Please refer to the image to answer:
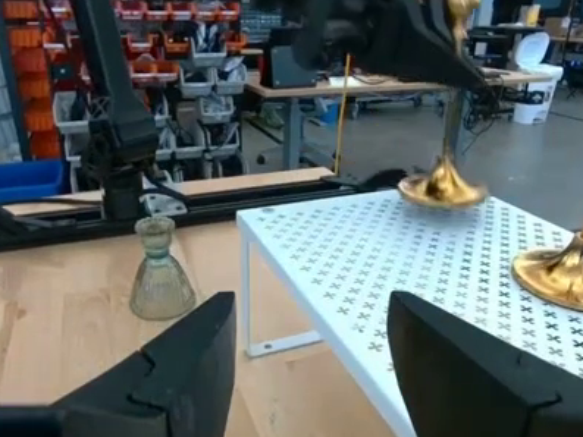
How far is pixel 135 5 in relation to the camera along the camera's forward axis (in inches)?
79.60

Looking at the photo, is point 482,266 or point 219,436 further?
point 482,266

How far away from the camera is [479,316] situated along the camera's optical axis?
0.262 meters

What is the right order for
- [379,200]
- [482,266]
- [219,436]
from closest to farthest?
[219,436] → [482,266] → [379,200]

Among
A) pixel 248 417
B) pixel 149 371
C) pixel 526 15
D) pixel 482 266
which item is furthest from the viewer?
pixel 526 15

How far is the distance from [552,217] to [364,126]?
210.6 cm

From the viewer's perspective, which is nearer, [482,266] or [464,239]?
[482,266]

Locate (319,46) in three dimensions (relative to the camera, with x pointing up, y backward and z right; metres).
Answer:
(0.111, -0.308, 0.017)

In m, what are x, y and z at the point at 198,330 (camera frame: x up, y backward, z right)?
(-0.020, -0.081, -0.016)

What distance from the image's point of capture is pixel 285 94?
223.7cm

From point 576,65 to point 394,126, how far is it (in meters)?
2.713

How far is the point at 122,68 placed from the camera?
0.575 m

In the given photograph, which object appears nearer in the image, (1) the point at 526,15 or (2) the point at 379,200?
(2) the point at 379,200

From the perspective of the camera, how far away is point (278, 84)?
2.265 meters

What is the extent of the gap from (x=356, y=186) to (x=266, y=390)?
44.2cm

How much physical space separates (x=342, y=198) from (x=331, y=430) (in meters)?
0.186

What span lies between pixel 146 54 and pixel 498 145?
315.9 cm

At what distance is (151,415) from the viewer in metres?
0.054

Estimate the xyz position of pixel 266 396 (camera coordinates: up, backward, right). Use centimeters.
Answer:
(-14.7, -38.6, -2.1)

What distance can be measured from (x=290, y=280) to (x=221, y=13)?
2095 millimetres

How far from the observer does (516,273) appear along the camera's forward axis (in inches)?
11.58

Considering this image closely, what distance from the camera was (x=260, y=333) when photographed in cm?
45.9

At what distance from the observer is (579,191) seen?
10.468 feet
